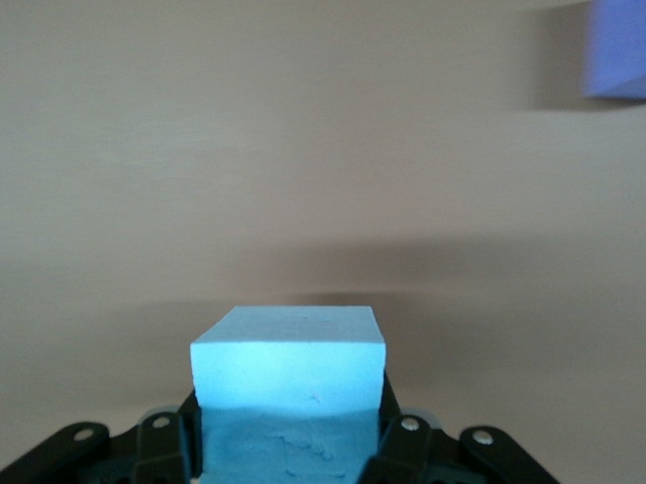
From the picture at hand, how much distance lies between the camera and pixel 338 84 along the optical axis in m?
0.246

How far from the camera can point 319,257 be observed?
0.257 m

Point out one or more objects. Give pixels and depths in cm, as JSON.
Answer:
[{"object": "purple cube", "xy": [615, 51], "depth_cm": 23.3}, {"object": "blue cube", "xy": [291, 379], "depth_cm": 12.2}]

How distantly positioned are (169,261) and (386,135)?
0.162 meters

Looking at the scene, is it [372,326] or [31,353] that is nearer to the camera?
[372,326]

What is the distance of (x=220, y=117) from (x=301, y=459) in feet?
0.660

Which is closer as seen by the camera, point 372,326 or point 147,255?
point 372,326

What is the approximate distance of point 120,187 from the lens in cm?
24.7

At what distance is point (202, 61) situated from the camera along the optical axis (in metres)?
0.241

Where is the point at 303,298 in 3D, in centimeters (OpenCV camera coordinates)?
(-1.5, 3.7, 26.0)

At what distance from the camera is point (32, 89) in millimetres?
239

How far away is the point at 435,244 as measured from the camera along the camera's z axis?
10.22 inches

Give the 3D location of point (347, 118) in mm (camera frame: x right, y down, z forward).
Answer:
(14, -80, 249)

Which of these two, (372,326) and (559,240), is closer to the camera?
(372,326)

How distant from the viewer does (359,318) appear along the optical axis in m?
0.158

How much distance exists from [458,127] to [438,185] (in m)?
0.039

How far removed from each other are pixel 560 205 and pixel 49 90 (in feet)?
1.103

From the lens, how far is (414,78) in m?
0.248
